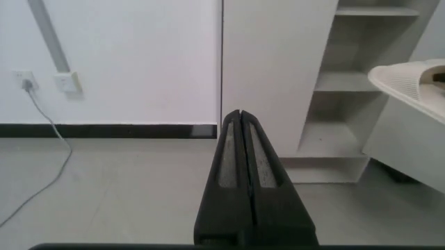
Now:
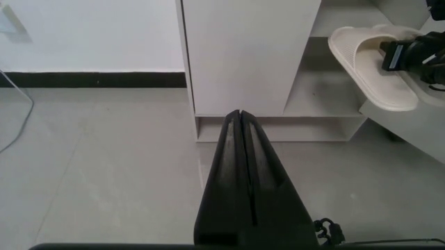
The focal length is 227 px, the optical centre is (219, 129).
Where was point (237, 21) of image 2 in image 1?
[263, 80]
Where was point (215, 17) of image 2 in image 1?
[247, 77]
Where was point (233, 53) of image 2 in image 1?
[259, 104]
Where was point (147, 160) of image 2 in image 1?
[176, 200]
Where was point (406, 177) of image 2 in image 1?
[416, 214]
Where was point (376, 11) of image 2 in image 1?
[362, 74]
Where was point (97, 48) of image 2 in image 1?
[137, 104]
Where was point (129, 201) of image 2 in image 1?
[161, 238]
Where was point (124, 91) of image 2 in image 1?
[153, 140]
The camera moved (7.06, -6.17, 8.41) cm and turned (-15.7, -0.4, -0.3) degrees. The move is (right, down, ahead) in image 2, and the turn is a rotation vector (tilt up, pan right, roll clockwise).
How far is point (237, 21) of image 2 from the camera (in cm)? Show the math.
Same point in image 1: (263, 80)
Lens distortion: small
With the camera's turn undone = (263, 80) rotated by (15.7, 0.4, 0.3) degrees = (270, 9)
Shift in x = 270 − 237 = 33 px
Pixels from centre = 270 − 219 = 51 px
Depth = (focal length × move right − pixels from centre × move ahead) ÷ shift = (227 × 7.06 − 51 × 8.41) ÷ 33 = (1602.62 − 428.91) ÷ 33 = 1173.71 ÷ 33 = 35.6 cm
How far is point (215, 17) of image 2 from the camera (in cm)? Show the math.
Same point in image 1: (247, 77)
Lens distortion: small
With the camera's turn undone = (247, 77) rotated by (15.7, 0.4, 0.3) degrees = (252, 5)
Shift in x = 252 − 215 = 37 px
Pixels from centre = 252 − 219 = 33 px
Depth = (focal length × move right − pixels from centre × move ahead) ÷ shift = (227 × 7.06 − 33 × 8.41) ÷ 37 = (1602.62 − 277.53) ÷ 37 = 1325.09 ÷ 37 = 35.8 cm
